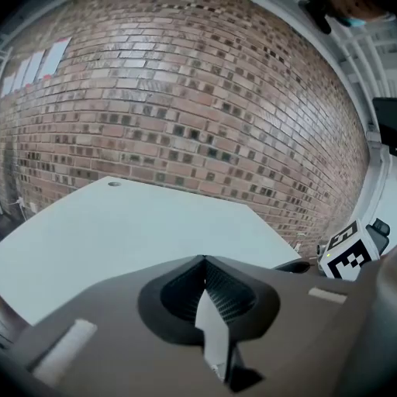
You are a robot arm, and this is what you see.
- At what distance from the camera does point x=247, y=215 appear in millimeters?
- That's 527mm.
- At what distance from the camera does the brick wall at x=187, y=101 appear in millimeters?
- That's 450mm.
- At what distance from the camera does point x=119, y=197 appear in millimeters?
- That's 366mm.
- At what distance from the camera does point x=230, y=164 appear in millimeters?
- That's 596mm.
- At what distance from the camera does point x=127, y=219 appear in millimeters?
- That's 278mm.
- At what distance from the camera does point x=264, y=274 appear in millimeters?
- That's 66mm.
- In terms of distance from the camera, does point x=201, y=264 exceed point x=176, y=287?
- Yes
